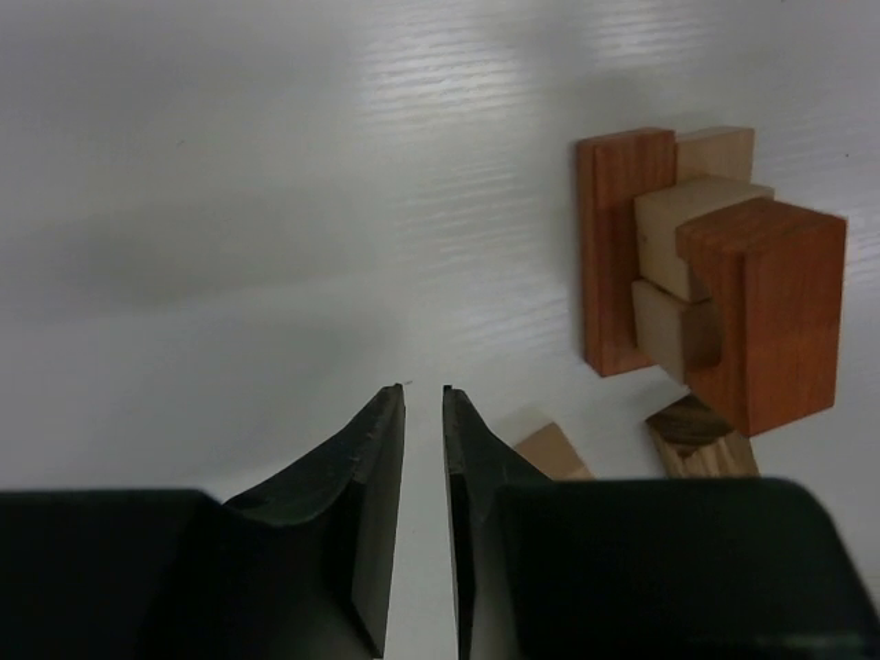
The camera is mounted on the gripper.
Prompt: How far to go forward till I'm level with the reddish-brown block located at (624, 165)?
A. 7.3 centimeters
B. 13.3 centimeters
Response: A

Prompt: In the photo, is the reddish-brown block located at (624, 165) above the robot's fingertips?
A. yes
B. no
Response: A

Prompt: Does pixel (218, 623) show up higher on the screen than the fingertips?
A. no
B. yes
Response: A

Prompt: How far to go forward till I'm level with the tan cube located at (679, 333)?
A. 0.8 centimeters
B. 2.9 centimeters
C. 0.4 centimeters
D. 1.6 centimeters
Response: B

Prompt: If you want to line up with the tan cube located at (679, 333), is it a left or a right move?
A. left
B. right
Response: B

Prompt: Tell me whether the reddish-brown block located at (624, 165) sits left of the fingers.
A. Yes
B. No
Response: B

